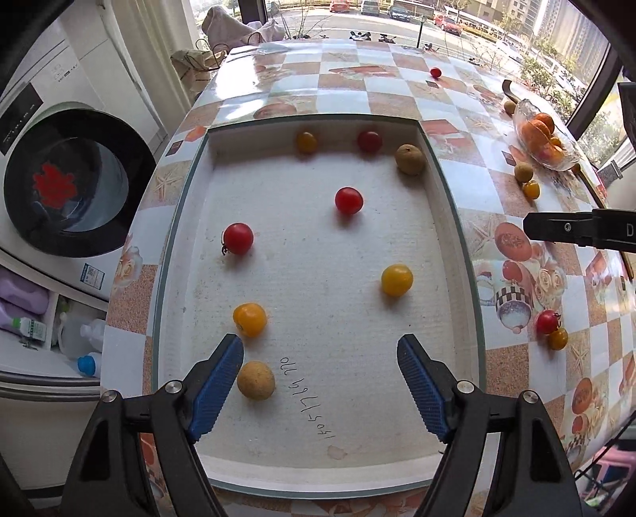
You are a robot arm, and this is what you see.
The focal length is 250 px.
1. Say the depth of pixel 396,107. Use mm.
It's 249 millimetres away.
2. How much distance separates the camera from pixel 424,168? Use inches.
Close to 7.7 inches.
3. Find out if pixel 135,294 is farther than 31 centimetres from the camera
no
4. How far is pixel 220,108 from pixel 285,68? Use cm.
Close to 14.0 centimetres.
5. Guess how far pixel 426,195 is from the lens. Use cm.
Roughly 19.8 centimetres.
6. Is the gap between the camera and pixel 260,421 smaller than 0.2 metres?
yes
